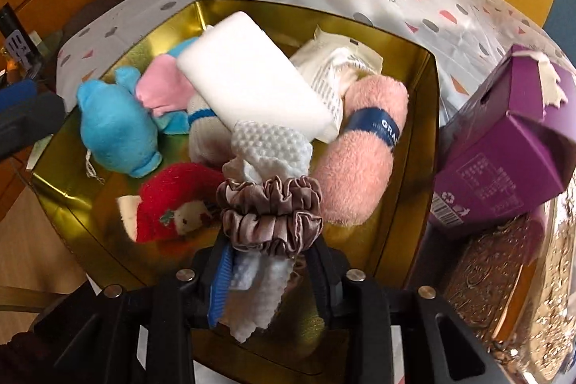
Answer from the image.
Question: What is the Euclidean distance between the brown scrunchie near (275, 218) and the gold tin near (293, 360)?
Answer: Approx. 10.9 centimeters.

Question: How wide do my fingers need to spread to hold the brown scrunchie near (275, 218)?
Answer: Approx. 4.2 centimeters.

Question: What's the z-distance of the brown scrunchie near (275, 218) from the camera?
Answer: Approx. 9.7 centimeters.

Question: How far does the gold tin near (293, 360) lie from the point of view of this shot?
Answer: Approx. 12.1 centimeters.

